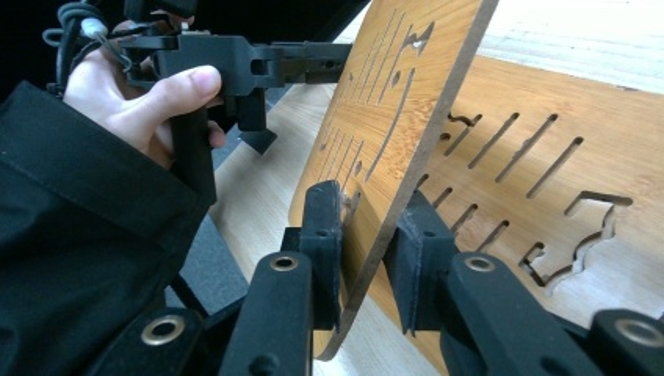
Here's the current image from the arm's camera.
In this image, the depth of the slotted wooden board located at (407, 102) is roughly 7.9 cm.
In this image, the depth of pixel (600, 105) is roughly 14.4 cm.
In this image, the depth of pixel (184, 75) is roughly 17.0 cm.
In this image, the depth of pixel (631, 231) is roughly 11.8 cm.
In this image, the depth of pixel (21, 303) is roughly 15.4 cm.
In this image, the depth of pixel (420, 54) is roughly 7.8 cm.
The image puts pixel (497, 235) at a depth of 14.0 cm.
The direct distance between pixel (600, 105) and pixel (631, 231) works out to 5.7 cm.
